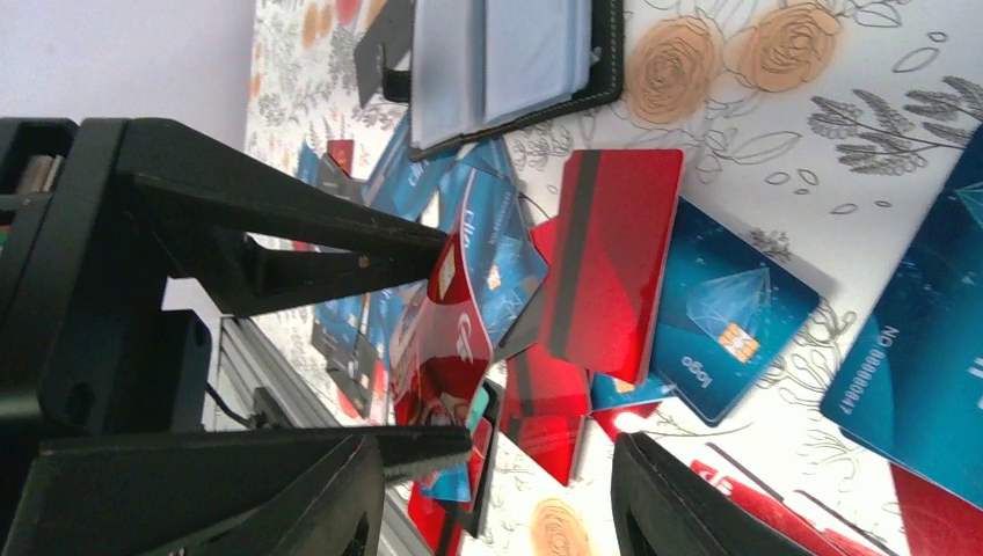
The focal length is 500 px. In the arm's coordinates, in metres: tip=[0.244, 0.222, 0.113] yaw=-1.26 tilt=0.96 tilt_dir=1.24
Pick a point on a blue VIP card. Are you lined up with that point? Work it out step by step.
Blue VIP card: pixel (735, 306)
Going straight down, the gripper lands at: (739, 400)
Offset right in the picture: about 0.000 m
Offset up in the picture: about 0.030 m
Picture right, in the arm's axes = (cos(yaw), sin(yaw)) = (cos(-1.26), sin(-1.26)) = (0.306, -0.952)
Picture up, in the arm's axes = (-sin(yaw), cos(yaw)) = (0.952, 0.306)
Move = offset right * picture right + offset up * picture up = 0.000 * (0.306, -0.952) + 0.030 * (0.952, 0.306) = (0.029, 0.009) m
Goal = tip + move = (0.244, 0.222) + (0.029, 0.009) = (0.273, 0.231) m
Length of the move = sqrt(0.029^2 + 0.009^2) = 0.030 m
Lined up (within 0.02 m)? 0.030 >= 0.02, so no
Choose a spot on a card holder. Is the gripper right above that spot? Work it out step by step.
Card holder: pixel (598, 93)
Going straight down, the gripper lands at: (739, 400)
Offset right in the picture: about -0.051 m
Offset up in the picture: about 0.118 m
Picture right, in the arm's axes = (cos(yaw), sin(yaw)) = (cos(-1.26), sin(-1.26)) = (0.306, -0.952)
Picture up, in the arm's axes = (-sin(yaw), cos(yaw)) = (0.952, 0.306)
Move = offset right * picture right + offset up * picture up = -0.051 * (0.306, -0.952) + 0.118 * (0.952, 0.306) = (0.097, 0.085) m
Goal = tip + move = (0.244, 0.222) + (0.097, 0.085) = (0.341, 0.307) m
Length of the move = sqrt(0.097^2 + 0.085^2) = 0.129 m
Lined up (within 0.02 m)? 0.129 >= 0.02, so no
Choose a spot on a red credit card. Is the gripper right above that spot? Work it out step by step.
Red credit card: pixel (619, 191)
Going straight down, the gripper lands at: (739, 400)
Offset right in the picture: about -0.040 m
Offset up in the picture: about 0.075 m
Picture right, in the arm's axes = (cos(yaw), sin(yaw)) = (cos(-1.26), sin(-1.26)) = (0.306, -0.952)
Picture up, in the arm's axes = (-sin(yaw), cos(yaw)) = (0.952, 0.306)
Move = offset right * picture right + offset up * picture up = -0.040 * (0.306, -0.952) + 0.075 * (0.952, 0.306) = (0.059, 0.061) m
Goal = tip + move = (0.244, 0.222) + (0.059, 0.061) = (0.303, 0.283) m
Length of the move = sqrt(0.059^2 + 0.061^2) = 0.085 m
Lined up (within 0.02 m)? 0.085 >= 0.02, so no
